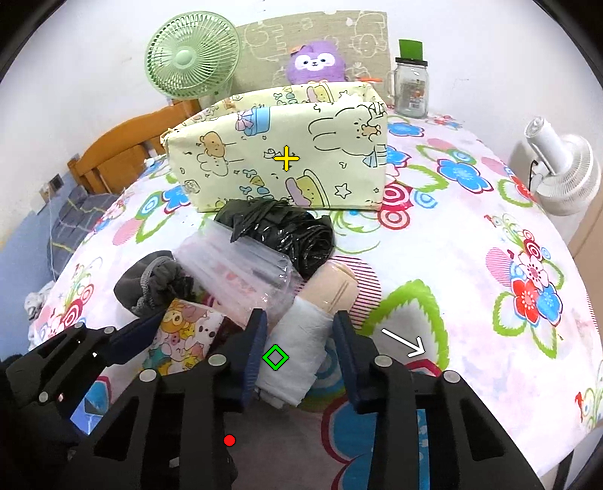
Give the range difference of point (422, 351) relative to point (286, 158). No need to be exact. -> Roughly -2 in
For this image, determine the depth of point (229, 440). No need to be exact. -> Roughly 4 in
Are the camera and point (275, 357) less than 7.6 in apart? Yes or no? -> Yes
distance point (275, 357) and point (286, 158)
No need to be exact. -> Roughly 6 in
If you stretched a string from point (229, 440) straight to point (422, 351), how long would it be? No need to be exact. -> Roughly 5 in
